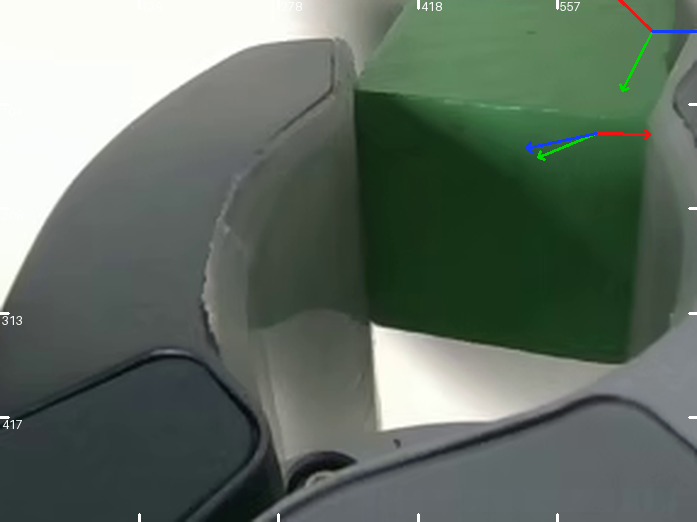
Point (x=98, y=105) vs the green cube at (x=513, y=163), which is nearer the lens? the green cube at (x=513, y=163)
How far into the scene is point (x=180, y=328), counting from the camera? around 7.9cm
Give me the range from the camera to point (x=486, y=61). around 11.9cm
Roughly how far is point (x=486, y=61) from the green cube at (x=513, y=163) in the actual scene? around 1.5cm
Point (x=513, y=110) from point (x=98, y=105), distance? around 11.8cm
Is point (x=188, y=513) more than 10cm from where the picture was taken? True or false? false
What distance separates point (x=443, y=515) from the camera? around 6.1cm
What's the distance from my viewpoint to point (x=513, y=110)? around 10.9cm
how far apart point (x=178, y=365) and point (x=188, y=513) around 1.3cm
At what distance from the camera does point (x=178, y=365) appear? around 7.6cm
